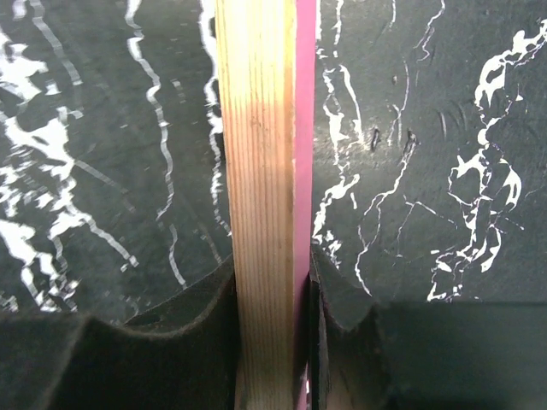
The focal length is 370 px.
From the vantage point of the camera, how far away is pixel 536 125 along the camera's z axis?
0.702 ft

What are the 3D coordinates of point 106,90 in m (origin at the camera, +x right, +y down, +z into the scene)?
(-0.085, -0.059, 0.194)

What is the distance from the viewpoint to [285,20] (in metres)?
0.075

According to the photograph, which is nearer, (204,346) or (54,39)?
(204,346)

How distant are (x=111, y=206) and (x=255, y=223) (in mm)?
155

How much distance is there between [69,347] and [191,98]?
0.179m

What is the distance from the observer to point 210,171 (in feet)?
0.709

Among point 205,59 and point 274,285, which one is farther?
point 205,59

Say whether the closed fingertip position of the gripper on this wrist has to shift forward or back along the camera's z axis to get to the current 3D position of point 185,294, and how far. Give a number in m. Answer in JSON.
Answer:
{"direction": "back", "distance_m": 0.058}

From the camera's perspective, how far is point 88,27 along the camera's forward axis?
0.594 feet

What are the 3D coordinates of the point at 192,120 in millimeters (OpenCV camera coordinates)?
(-43, -46, 203)

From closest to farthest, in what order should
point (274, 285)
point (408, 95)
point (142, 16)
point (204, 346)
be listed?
point (204, 346)
point (274, 285)
point (142, 16)
point (408, 95)

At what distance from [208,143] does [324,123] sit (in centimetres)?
6.6

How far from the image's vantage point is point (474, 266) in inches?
10.15

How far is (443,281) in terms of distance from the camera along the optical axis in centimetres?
26.2

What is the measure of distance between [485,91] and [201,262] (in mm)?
200

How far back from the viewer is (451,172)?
0.738 ft

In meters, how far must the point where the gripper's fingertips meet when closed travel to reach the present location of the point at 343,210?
0.094

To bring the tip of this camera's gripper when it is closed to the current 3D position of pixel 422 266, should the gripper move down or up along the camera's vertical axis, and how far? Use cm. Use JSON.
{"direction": "down", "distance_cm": 2.4}

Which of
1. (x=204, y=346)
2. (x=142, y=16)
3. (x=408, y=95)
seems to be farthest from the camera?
(x=408, y=95)

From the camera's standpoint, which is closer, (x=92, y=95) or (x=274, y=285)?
(x=274, y=285)

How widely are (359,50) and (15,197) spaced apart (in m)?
0.206

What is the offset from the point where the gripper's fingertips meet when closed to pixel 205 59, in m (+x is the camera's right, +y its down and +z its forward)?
(-0.036, -0.093, 0.041)

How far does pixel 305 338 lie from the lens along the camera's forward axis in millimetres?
114

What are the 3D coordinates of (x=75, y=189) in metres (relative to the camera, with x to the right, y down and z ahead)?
(-0.112, -0.009, 0.216)

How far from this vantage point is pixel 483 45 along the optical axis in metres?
0.193

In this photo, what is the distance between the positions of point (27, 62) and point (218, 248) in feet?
0.453
